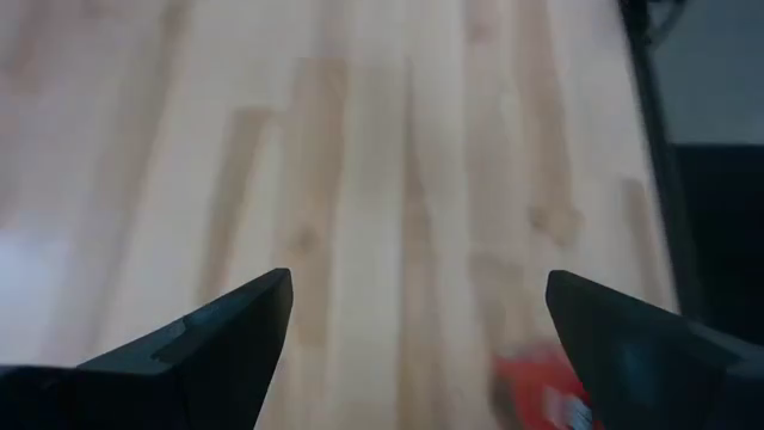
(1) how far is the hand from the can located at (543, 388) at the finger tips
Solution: 4.0 inches
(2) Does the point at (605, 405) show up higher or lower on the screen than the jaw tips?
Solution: lower
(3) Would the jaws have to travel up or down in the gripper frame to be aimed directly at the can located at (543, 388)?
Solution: down
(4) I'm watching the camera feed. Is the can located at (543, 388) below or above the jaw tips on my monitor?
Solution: below
